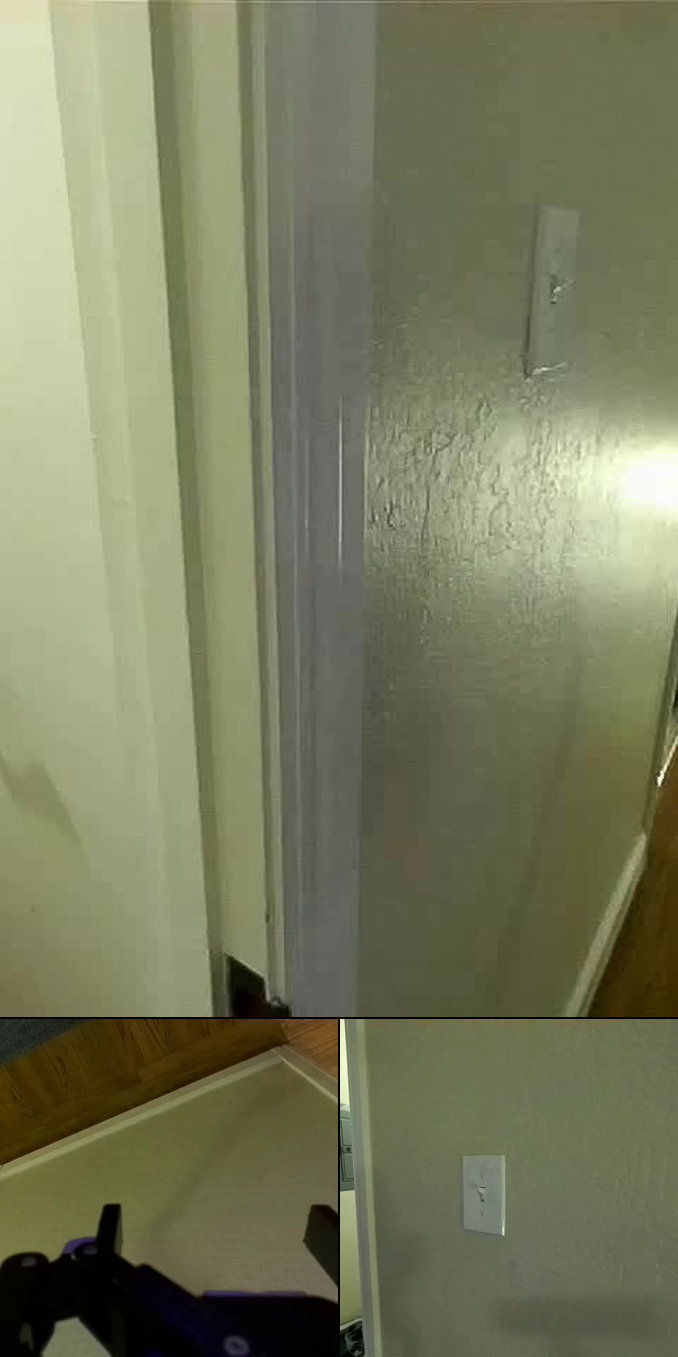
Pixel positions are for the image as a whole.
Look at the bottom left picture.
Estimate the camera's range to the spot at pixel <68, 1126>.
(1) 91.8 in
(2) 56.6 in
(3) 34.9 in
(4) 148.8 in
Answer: 2
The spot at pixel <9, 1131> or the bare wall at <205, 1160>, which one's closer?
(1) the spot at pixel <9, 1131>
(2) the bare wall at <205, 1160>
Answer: 2
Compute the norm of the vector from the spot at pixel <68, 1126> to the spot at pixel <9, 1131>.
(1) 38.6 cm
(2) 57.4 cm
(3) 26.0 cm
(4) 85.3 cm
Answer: 3
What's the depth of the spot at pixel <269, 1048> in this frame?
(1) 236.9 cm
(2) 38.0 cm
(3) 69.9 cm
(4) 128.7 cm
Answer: 4
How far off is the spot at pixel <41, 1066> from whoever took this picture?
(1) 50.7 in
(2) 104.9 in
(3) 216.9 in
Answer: 1
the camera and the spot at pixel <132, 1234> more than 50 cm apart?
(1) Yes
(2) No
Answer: 1
